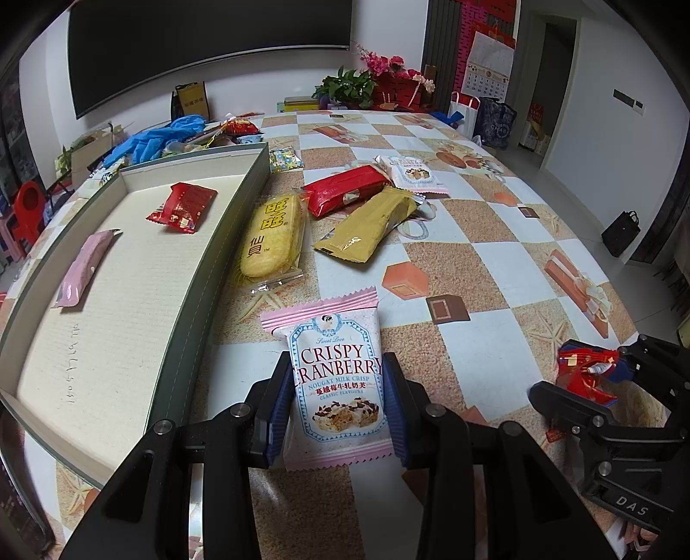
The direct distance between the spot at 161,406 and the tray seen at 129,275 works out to 12.9 cm.
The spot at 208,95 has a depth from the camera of 109.7 cm.
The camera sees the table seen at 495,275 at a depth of 17.3 cm.
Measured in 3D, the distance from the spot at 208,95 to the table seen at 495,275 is 173.1 cm.
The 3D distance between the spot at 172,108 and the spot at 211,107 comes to 29.9 cm.
